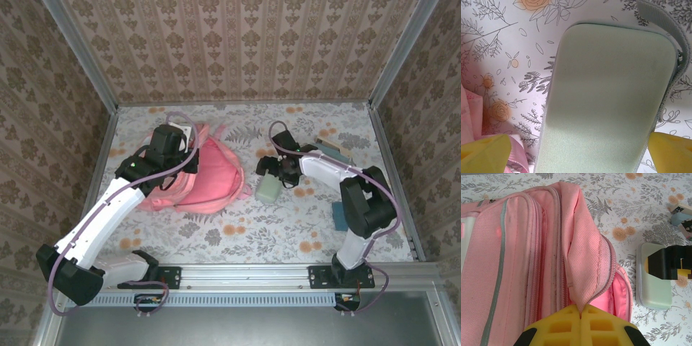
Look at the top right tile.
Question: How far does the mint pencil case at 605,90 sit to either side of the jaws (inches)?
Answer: 0.6 to the right

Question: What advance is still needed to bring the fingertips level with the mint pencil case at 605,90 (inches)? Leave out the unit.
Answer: 0.4

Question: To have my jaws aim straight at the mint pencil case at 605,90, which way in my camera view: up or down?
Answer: up

